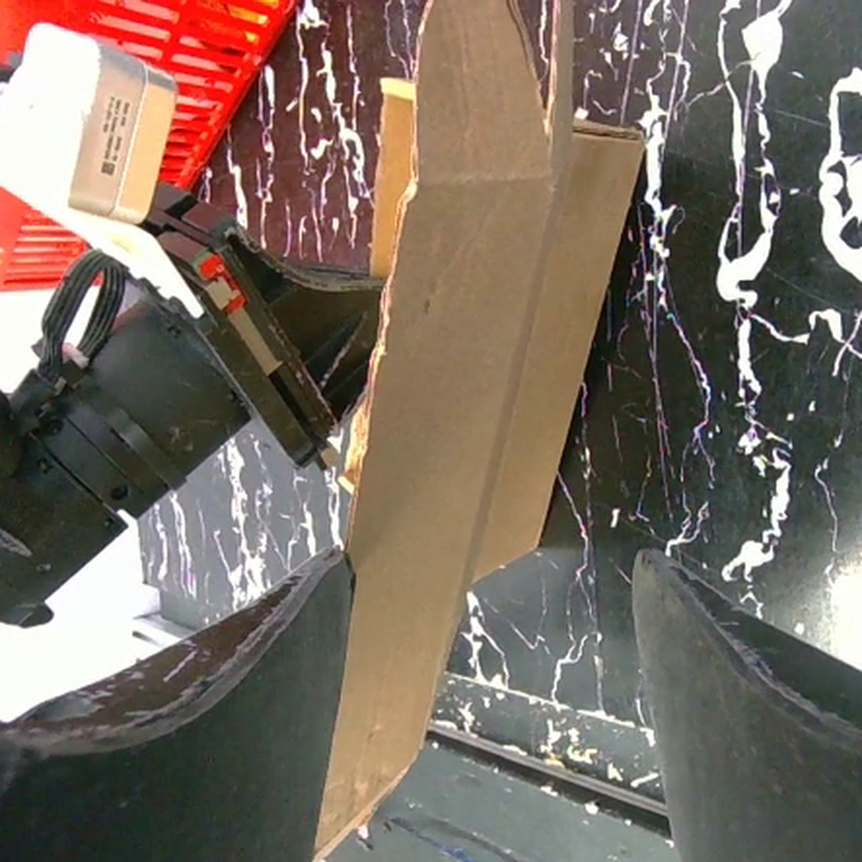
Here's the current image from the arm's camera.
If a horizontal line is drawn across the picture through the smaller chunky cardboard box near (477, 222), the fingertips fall below it.
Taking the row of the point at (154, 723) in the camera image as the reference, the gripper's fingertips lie above it.
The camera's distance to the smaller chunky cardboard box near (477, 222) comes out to 14.3 cm.
